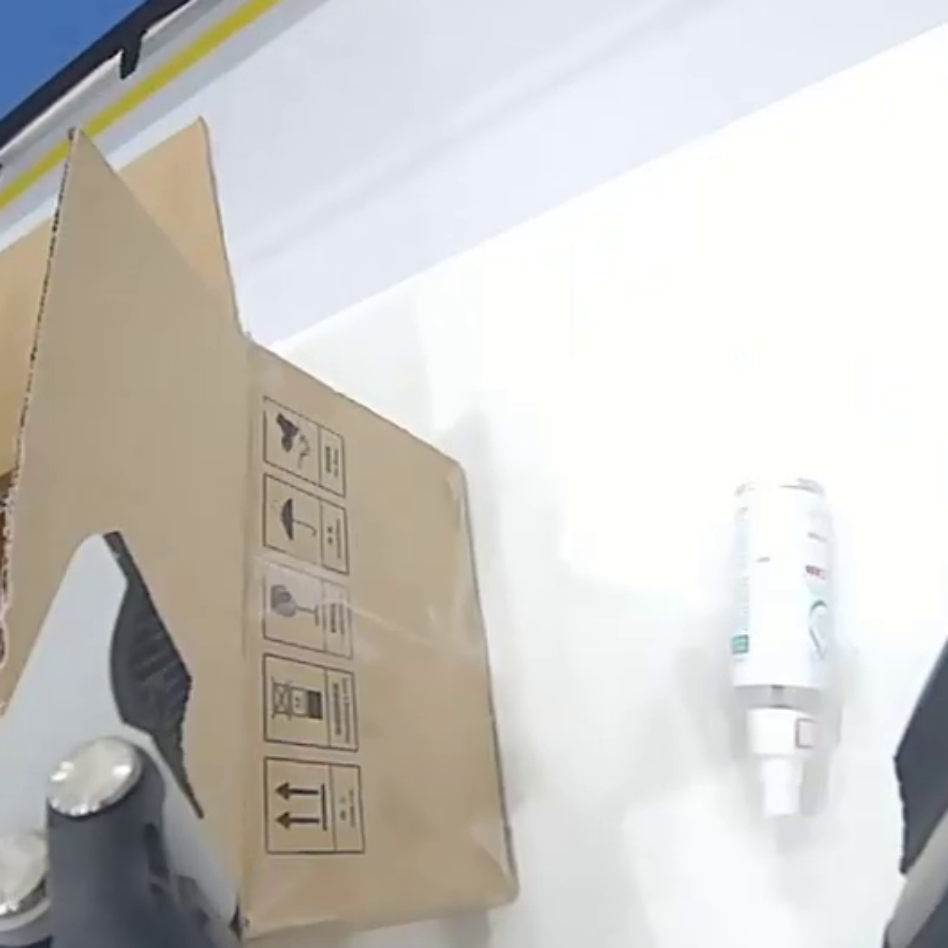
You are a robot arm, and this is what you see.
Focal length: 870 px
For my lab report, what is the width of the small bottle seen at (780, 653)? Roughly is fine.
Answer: 4 cm
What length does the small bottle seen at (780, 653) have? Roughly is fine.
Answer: 13 cm
